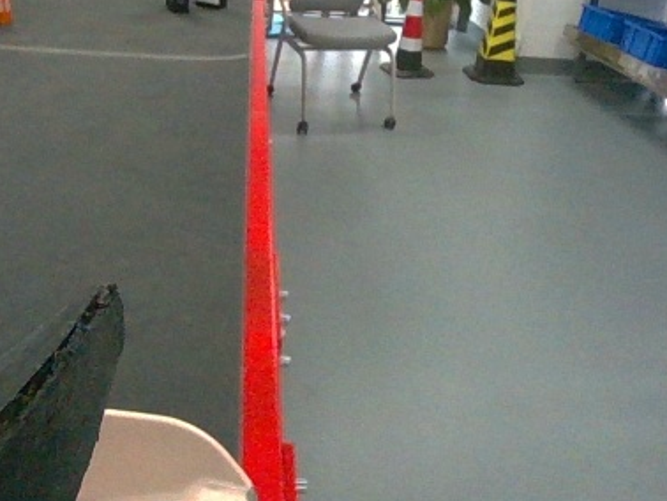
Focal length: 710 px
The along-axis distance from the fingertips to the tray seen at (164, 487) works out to 3.8 inches.
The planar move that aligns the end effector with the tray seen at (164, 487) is 3.0 inches to the left and 7.2 inches down.
